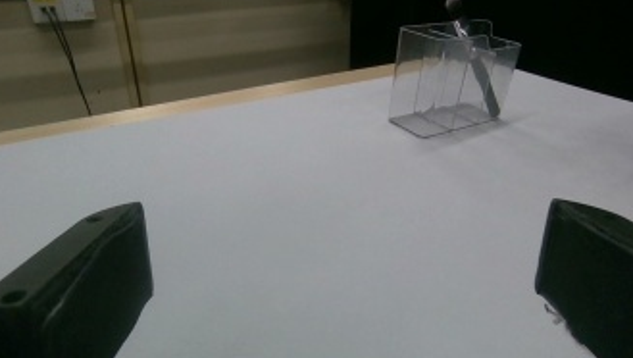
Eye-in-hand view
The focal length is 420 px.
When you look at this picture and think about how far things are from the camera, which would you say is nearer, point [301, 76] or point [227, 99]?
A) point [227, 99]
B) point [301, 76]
A

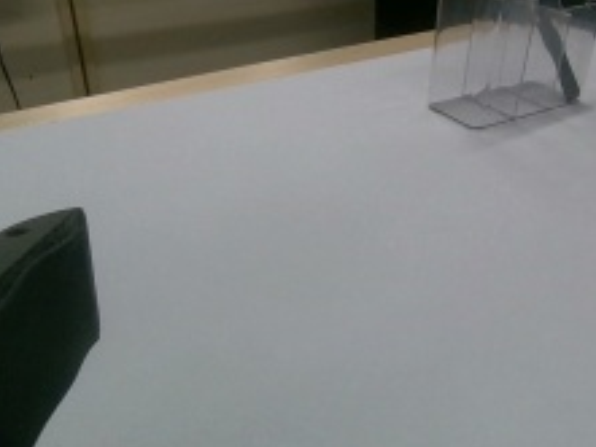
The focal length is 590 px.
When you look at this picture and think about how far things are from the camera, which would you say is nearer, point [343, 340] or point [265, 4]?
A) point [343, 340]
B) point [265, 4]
A

